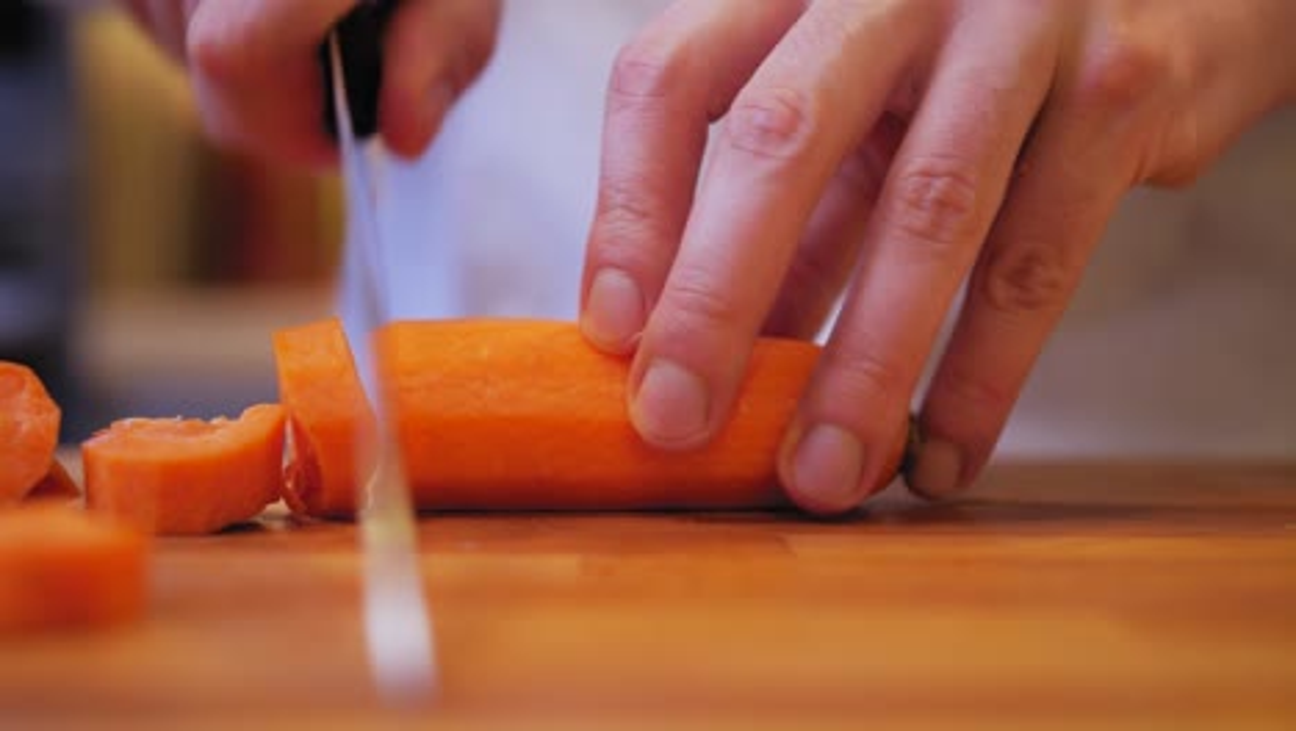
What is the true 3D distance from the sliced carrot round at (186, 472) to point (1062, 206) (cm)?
15.4 cm.
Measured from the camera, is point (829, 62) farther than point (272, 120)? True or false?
False.
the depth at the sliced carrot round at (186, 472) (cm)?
34.2 cm.
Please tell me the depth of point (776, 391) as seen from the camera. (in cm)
37.8 cm.
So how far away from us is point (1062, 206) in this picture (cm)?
38.3 cm.
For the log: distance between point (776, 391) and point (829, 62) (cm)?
5.6 cm.
